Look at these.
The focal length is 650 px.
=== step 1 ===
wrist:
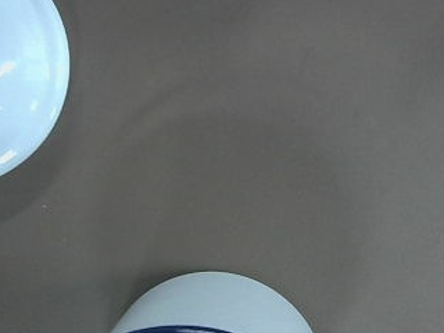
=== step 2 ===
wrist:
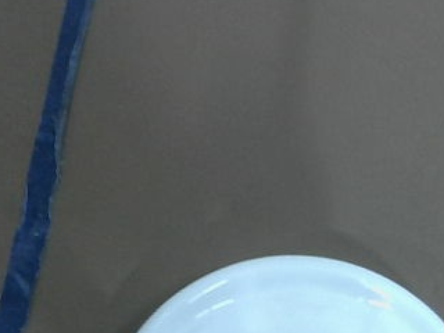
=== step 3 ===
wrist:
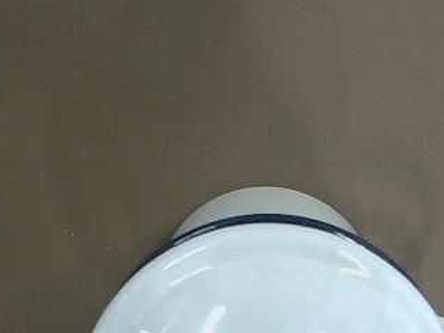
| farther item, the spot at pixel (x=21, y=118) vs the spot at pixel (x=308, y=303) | The spot at pixel (x=21, y=118) |
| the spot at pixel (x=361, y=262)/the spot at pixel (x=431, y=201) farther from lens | The spot at pixel (x=431, y=201) |
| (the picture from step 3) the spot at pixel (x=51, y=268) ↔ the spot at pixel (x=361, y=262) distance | 17.0 cm |
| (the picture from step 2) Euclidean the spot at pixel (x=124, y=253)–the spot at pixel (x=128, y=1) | 7.3 cm |
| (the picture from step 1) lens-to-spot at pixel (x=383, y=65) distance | 27.6 cm |
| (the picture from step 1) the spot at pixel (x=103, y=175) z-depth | 28.9 cm |
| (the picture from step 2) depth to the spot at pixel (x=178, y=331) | 17.7 cm |
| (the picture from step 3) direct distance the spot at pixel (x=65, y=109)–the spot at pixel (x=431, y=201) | 16.8 cm |
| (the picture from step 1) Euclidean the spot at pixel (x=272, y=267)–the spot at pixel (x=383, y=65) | 10.0 cm |
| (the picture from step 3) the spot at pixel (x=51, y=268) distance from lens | 29.9 cm |
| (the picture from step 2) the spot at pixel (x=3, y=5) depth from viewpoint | 18.8 cm |
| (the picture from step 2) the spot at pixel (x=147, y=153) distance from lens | 18.8 cm |
